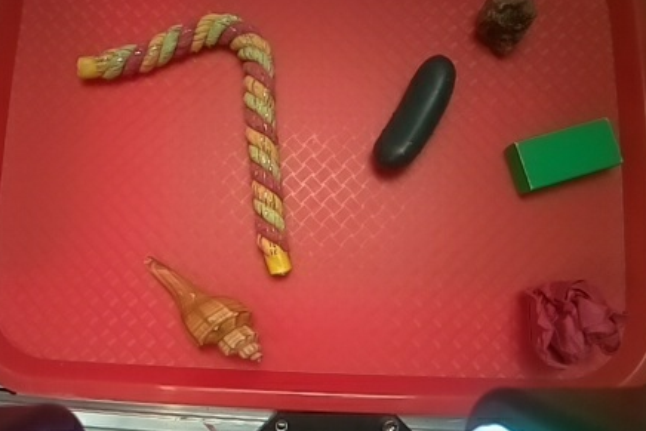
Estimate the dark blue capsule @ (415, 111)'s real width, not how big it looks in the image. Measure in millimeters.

Roughly 25 millimeters.

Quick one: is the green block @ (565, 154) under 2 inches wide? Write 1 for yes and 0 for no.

1

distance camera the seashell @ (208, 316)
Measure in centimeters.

Roughly 28 centimeters.

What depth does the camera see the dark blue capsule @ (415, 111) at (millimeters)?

Roughly 283 millimeters.

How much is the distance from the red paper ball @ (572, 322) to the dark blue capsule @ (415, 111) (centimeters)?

Roughly 15 centimeters.

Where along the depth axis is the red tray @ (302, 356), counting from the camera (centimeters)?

Roughly 29 centimeters.

